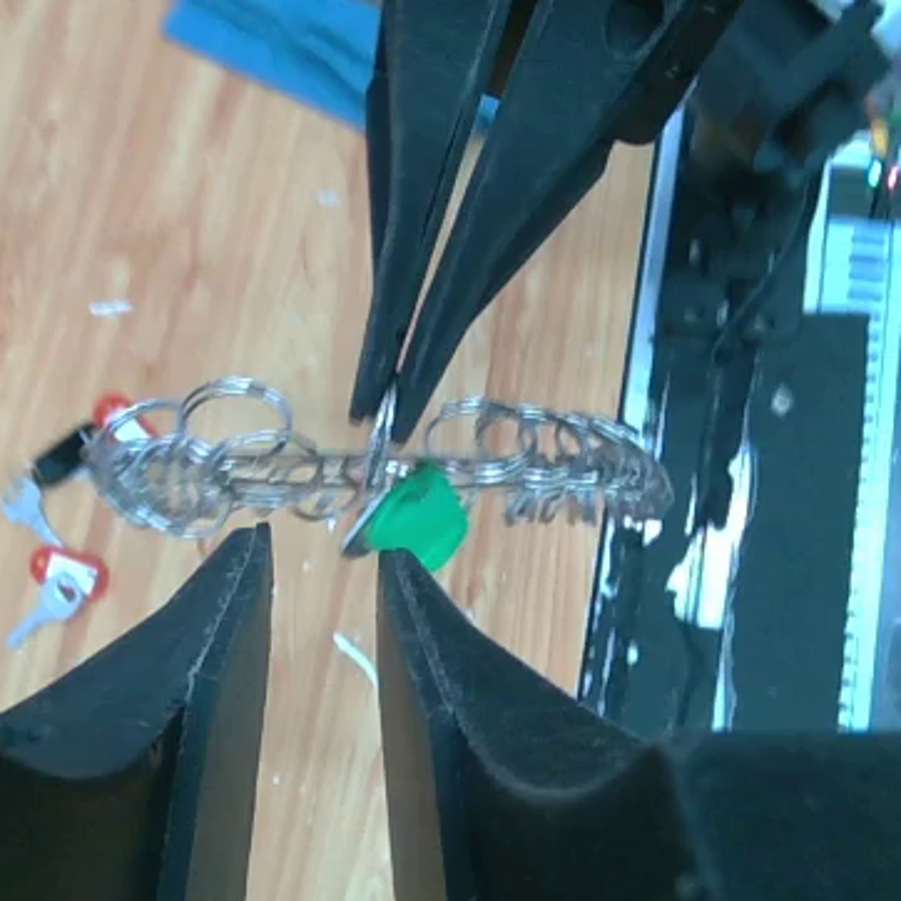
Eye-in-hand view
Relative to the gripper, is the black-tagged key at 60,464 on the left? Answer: Yes.
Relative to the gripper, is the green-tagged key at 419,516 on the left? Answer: No.
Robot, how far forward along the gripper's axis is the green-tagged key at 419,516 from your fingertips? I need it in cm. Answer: 3.4 cm.
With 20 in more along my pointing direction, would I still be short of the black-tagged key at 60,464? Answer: No.
